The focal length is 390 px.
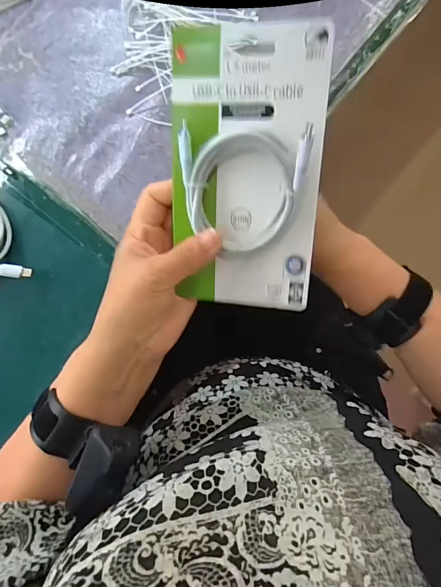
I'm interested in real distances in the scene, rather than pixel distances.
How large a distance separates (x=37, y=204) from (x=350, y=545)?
38.3cm

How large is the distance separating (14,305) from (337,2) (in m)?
0.442

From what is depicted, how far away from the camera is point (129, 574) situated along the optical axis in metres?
0.182

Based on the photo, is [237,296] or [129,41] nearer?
[237,296]

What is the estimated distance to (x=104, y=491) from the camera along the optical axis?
0.849 feet

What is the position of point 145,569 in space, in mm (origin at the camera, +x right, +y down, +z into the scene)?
(-36, 131, 185)

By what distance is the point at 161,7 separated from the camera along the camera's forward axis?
0.384 metres

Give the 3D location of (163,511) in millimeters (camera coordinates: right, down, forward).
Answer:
(-30, 116, 207)

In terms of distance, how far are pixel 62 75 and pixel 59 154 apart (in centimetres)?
8.2

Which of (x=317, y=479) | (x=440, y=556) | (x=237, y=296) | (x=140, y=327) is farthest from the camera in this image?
(x=237, y=296)

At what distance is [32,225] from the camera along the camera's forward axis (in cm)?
39.4

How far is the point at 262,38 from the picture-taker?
0.785 ft

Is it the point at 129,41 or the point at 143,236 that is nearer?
the point at 143,236

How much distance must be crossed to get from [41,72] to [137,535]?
42.7 centimetres

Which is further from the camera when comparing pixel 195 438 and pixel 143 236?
pixel 195 438

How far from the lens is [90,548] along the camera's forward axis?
197 millimetres

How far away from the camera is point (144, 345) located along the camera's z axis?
0.273 m

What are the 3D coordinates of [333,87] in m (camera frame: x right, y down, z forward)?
(0.113, -0.206, 0.389)

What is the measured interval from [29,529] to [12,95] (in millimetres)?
393

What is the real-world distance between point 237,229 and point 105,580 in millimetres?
214

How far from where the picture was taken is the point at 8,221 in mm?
390

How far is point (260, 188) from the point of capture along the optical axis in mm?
266

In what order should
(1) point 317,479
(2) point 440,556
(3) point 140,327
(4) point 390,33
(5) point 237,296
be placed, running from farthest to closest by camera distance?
(4) point 390,33 → (5) point 237,296 → (3) point 140,327 → (1) point 317,479 → (2) point 440,556
